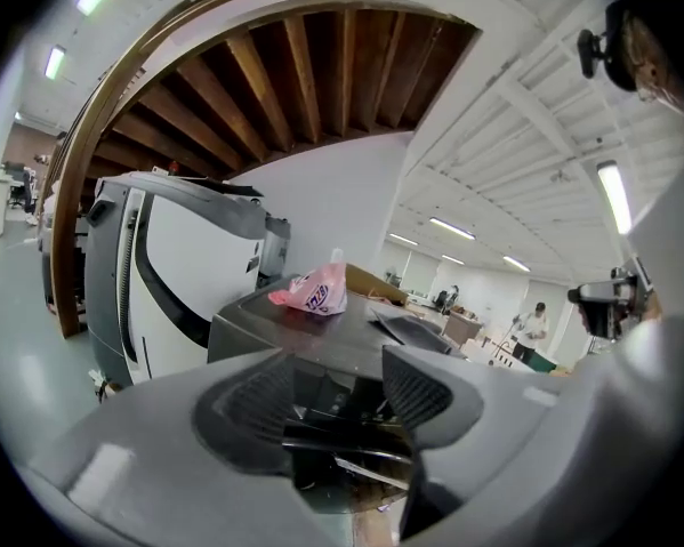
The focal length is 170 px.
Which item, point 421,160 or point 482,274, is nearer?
point 421,160

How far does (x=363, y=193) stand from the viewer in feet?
5.09

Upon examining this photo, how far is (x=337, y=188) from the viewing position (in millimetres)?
1521

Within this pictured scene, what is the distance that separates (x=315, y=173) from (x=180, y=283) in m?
1.50

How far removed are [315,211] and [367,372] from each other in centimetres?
152.7

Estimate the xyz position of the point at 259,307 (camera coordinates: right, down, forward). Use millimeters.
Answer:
(-169, 72, 330)

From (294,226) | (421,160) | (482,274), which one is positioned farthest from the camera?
(482,274)

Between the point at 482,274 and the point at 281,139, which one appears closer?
the point at 281,139

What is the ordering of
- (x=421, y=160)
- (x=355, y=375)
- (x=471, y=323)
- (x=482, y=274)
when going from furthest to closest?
(x=482, y=274)
(x=471, y=323)
(x=421, y=160)
(x=355, y=375)

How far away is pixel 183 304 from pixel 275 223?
34.88 inches

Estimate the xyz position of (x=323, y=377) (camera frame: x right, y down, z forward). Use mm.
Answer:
(-27, 156, 236)

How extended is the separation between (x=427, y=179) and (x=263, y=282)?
2482mm

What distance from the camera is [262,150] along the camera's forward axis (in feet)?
4.19

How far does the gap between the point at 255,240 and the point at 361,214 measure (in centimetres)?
121.2

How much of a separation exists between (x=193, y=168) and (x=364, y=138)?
163.3 centimetres

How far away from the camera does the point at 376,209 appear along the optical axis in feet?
5.25

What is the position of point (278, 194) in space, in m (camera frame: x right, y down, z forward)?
(-0.616, -0.758, 1.498)

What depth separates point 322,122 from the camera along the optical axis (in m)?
1.22

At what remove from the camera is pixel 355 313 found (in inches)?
19.79

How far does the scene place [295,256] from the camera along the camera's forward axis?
1.61 m

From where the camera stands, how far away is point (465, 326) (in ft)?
10.92

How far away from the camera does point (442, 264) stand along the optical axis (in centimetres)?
499.0

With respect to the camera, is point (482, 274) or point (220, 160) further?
point (482, 274)
